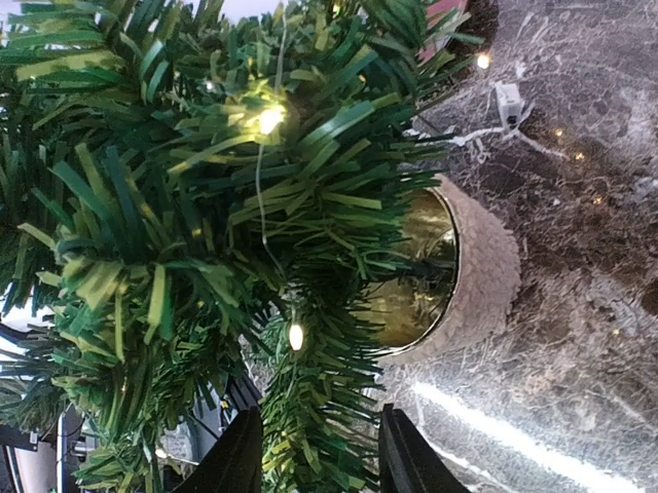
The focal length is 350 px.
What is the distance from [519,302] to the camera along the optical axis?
0.585ft

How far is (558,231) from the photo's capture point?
0.535 ft

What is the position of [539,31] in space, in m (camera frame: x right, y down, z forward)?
(0.151, -0.148, 0.178)

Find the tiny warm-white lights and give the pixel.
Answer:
(269, 118)

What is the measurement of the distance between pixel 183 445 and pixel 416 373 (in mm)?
801

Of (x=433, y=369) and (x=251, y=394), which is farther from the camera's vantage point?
(x=251, y=394)

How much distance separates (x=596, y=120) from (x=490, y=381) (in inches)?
6.44

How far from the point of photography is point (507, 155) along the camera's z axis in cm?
20.0

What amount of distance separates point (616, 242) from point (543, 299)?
52 mm

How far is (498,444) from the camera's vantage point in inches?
6.55

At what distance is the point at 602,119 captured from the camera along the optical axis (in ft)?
0.46

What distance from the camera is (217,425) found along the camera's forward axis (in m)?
0.63

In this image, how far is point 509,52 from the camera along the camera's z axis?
0.20 m

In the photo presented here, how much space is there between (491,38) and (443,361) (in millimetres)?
242

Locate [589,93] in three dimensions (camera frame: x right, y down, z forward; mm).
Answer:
(155, -88, 148)

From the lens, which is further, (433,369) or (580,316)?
(433,369)

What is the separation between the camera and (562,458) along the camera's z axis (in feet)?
0.42

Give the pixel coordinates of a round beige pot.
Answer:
[483, 272]

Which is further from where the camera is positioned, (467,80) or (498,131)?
(467,80)
